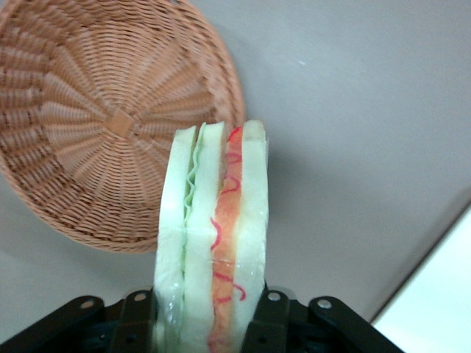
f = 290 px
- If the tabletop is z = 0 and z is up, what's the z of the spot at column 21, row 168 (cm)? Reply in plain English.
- The spot at column 21, row 168 is 4.2 cm above the tabletop.
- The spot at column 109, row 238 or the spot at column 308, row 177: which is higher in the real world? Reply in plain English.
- The one that's higher is the spot at column 109, row 238.
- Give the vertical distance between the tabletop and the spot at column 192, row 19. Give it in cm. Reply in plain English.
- Relative to the tabletop, the height of the spot at column 192, row 19 is 5.0 cm.
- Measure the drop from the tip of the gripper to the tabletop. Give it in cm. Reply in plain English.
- To bring its tips level with the tabletop, the hand must descend 19.2 cm.
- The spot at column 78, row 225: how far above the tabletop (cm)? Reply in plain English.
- Relative to the tabletop, the height of the spot at column 78, row 225 is 4.5 cm.
